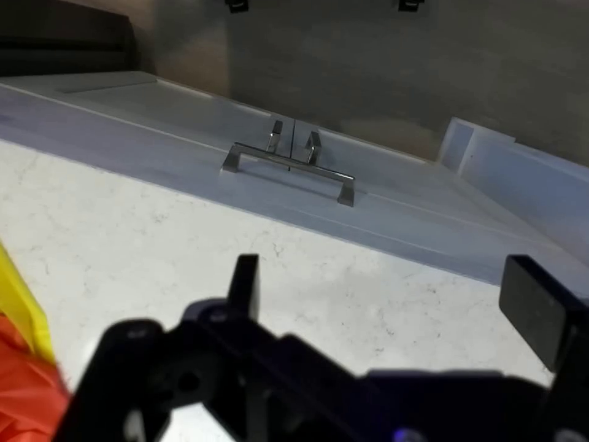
Measured from the camera, the point at (450, 54) sits behind the point at (518, 263) by 105.1 centimeters.
The segment joining the point at (189, 53) and the drawer handle near (291, 162) has a length of 83.3 centimeters.
The camera is separated from the point at (38, 158) by 32.2 centimeters.
The drawer handle near (291, 162) is at a depth of 52.1 centimeters.
Between the point at (95, 194) and the point at (518, 263), the distance is 28.8 centimeters.
Measured from the camera, the point at (323, 54) is 120.5 centimeters away.
Looking through the camera, the point at (189, 53) is about 120.7 centimeters away.
